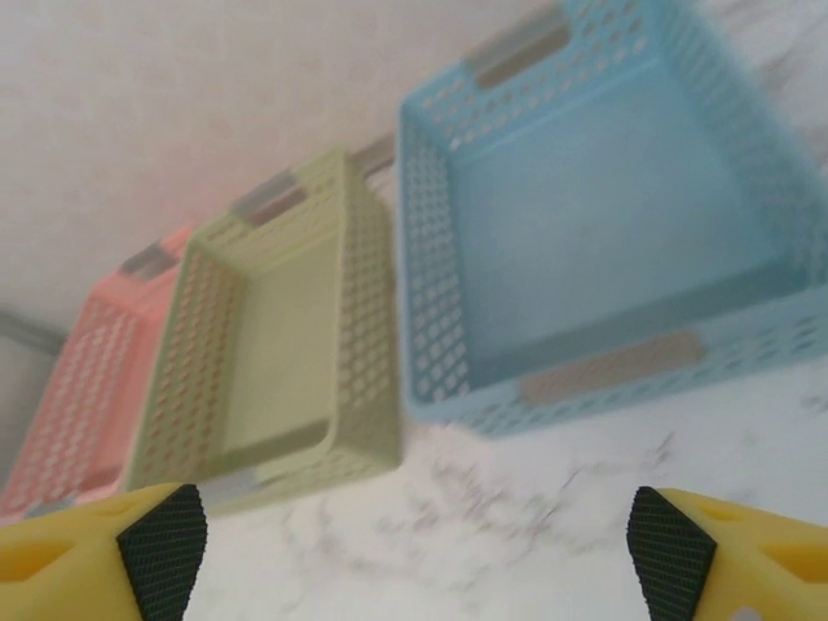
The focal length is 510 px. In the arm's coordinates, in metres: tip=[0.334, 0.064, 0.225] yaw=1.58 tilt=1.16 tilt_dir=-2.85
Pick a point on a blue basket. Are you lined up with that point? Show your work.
Blue basket: at (613, 225)
Going straight down, the gripper lands at: (662, 613)
Gap right in the image ≈ 0.032 m (measured parallel to the ground, though from here the point appears left of the landing spot)
Gap up in the image ≈ 0.228 m
Image right, in the arm's axes = (cos(yaw), sin(yaw)) = (cos(1.58), sin(1.58)) = (-0.009, 1.000)
Image up, in the arm's axes = (-sin(yaw), cos(yaw)) = (-1.000, -0.009)
Move = gap right × image right + gap up × image up = 0.032 × (-0.009, 1.000) + 0.228 × (-1.000, -0.009) = (-0.228, 0.030) m
New position = tip + move = (0.334, 0.064) + (-0.228, 0.030) = (0.106, 0.094) m
Distance to move = √((-0.228)² + 0.030²) = 0.230 m
Lined up (within 0.02 m)? 0.230 ≥ 0.02, so no
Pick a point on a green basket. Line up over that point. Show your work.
Green basket: at (272, 400)
Going straight down, the gripper lands at: (662, 613)
Gap right in the image ≈ -0.284 m
Gap up in the image ≈ 0.181 m
Image right, in the arm's axes = (cos(yaw), sin(yaw)) = (cos(1.58), sin(1.58)) = (-0.009, 1.000)
Image up, in the arm's axes = (-sin(yaw), cos(yaw)) = (-1.000, -0.009)
Move = gap right × image right + gap up × image up = -0.284 × (-0.009, 1.000) + 0.181 × (-1.000, -0.009) = (-0.178, -0.286) m
New position = tip + move = (0.334, 0.064) + (-0.178, -0.286) = (0.156, -0.222) m
Distance to move = √((-0.178)² + (-0.286)²) = 0.337 m
Already lined up (within 0.02 m)? 0.337 ≥ 0.02, so no
